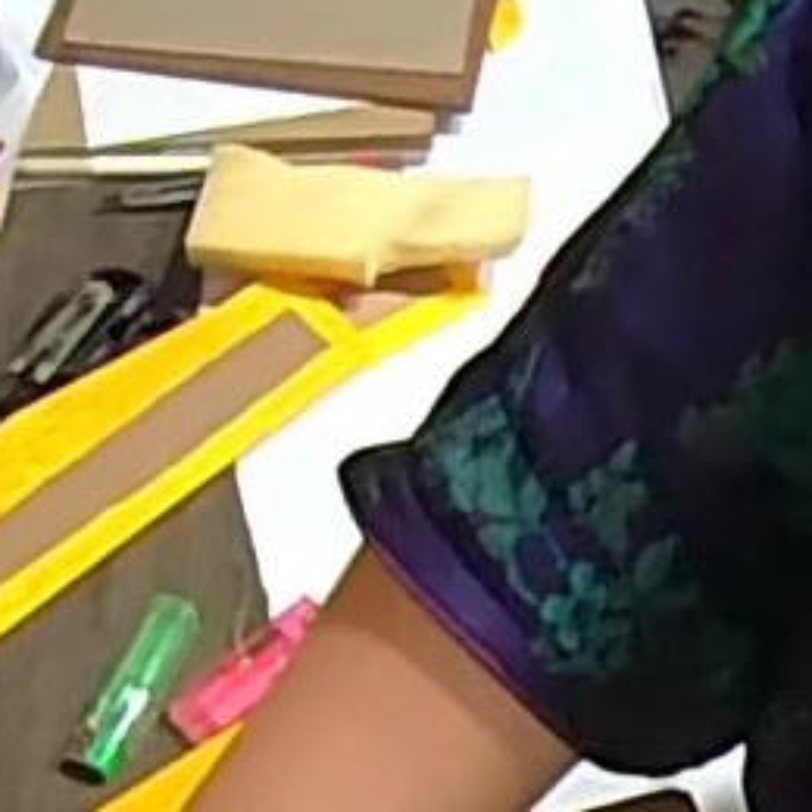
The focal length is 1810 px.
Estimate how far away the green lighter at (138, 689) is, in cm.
74.5
